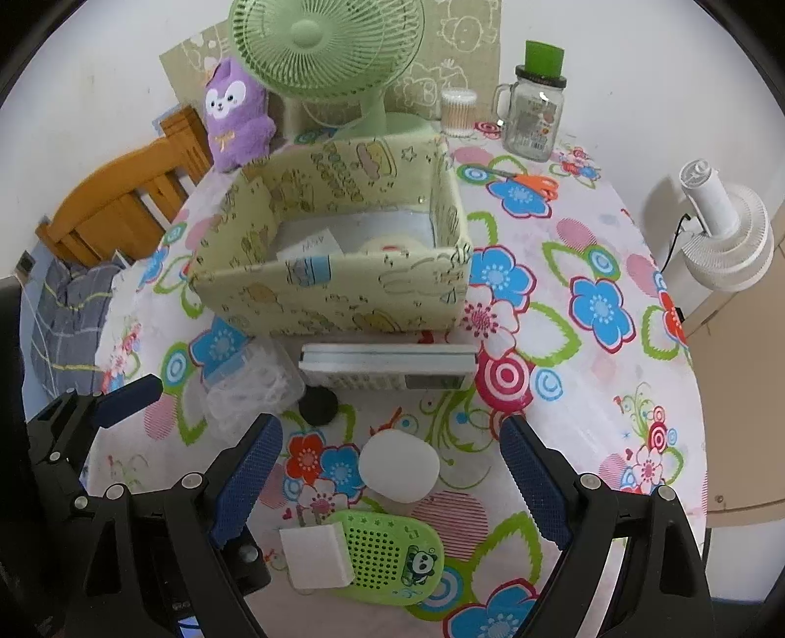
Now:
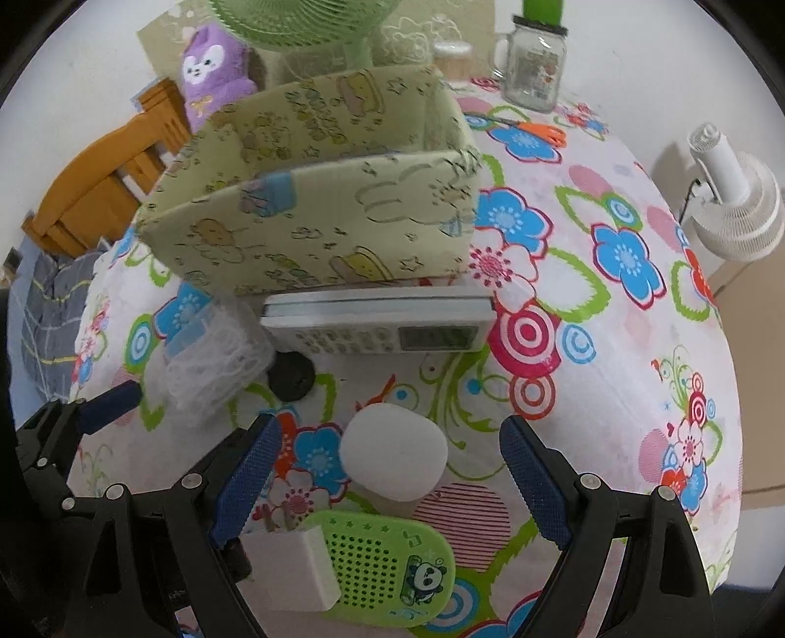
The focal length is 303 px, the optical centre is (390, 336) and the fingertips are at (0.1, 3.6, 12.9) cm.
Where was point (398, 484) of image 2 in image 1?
[401, 490]
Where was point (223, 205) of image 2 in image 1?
[273, 276]
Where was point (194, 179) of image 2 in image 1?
[232, 232]
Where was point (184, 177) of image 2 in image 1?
[224, 231]
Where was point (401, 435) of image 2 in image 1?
[405, 454]
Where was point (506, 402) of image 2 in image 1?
[487, 430]
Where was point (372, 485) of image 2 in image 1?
[381, 491]
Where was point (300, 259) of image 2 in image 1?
[329, 314]
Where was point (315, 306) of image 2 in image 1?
[342, 356]
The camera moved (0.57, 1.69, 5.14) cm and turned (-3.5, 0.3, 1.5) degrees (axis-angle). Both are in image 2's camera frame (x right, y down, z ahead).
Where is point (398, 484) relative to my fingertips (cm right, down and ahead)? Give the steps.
In image 1: (401, 490)
Lens distortion: too large to triangulate
Depth by eye ≈ 13.8 cm
Right of the camera ≈ 0.4 cm
Down from the camera ≈ 7.4 cm
From the fingertips = (right, down, depth) - fingertips = (0.4, 7.4, 13.8) - (0.1, 3.6, 12.9) = (0.3, 3.8, 0.9) cm
If I closed now, would that point be between the fingertips? no
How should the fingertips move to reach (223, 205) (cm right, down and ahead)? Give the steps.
In image 1: (273, 276)
Lens distortion: too large to triangulate
Depth by eye ≈ 11.8 cm
Right of the camera ≈ -7.9 cm
Down from the camera ≈ -6.2 cm
From the fingertips = (right, down, depth) - fingertips = (-7.9, -6.2, 11.8) - (0.1, 3.6, 12.9) = (-8.0, -9.8, -1.1) cm
If I closed now, would that point be between the fingertips? no
